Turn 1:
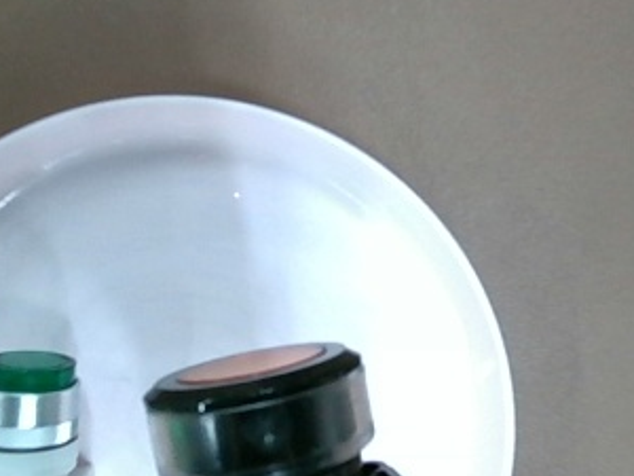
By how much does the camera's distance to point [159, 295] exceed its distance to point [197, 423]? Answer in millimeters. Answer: 110 mm
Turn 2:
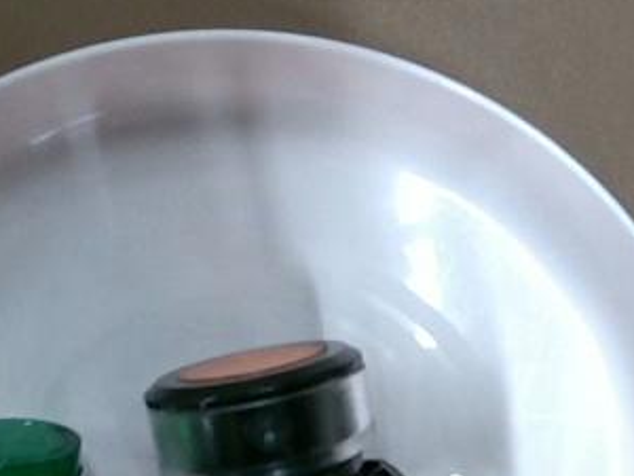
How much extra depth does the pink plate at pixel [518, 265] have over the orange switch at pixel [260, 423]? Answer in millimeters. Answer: 36 mm
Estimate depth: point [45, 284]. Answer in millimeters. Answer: 148 mm
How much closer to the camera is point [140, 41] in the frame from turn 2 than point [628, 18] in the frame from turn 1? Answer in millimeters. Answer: 98 mm
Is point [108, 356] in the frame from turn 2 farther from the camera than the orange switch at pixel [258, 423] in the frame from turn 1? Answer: Yes
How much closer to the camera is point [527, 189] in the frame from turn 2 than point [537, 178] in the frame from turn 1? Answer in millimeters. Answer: 91 mm
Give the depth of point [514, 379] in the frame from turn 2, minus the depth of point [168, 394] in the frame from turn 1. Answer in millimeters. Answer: 31 mm
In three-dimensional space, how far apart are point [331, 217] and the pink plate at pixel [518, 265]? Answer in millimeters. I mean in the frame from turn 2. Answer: 36 mm
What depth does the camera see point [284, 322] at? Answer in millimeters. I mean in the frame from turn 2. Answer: 152 mm
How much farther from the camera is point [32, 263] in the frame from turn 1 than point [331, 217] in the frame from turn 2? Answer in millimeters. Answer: 75 mm
